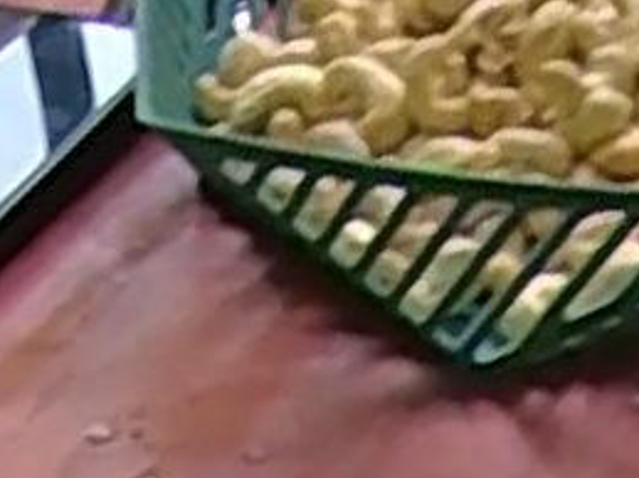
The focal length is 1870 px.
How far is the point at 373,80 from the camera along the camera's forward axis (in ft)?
1.535

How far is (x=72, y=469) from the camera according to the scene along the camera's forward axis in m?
0.416

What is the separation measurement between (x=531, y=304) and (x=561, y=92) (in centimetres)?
7.1

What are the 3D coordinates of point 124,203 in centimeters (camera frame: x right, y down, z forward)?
(-5.2, -1.0, 50.0)

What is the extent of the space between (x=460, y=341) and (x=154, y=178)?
0.122 metres

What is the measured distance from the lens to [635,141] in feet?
1.486

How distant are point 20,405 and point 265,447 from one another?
6.1 centimetres

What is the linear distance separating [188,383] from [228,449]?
0.095 ft

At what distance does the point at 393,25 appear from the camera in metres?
0.496

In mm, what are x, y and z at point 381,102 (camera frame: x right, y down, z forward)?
(15, -34, 469)

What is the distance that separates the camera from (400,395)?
429 mm

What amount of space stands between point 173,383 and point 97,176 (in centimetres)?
8.4

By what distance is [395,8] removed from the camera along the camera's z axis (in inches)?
19.52

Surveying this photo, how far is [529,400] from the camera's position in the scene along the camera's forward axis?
16.64 inches

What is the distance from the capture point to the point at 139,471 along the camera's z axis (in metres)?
0.413

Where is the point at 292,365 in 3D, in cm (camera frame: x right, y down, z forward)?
(-0.6, 3.0, 44.2)

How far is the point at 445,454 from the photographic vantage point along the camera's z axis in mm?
414
